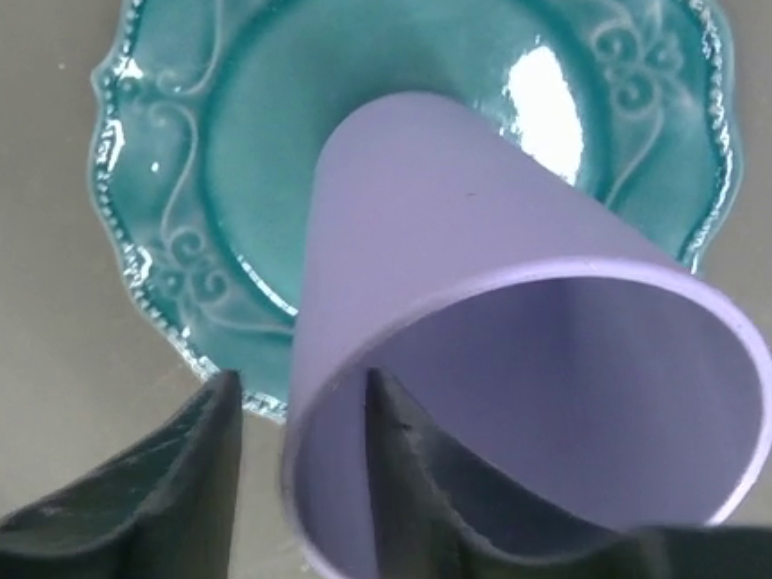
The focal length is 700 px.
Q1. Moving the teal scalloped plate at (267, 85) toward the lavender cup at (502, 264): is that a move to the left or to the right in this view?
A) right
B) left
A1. A

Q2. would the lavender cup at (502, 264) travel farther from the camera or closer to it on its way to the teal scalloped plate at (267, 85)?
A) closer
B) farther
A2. B

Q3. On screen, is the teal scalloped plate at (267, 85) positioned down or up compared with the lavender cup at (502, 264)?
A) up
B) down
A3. A

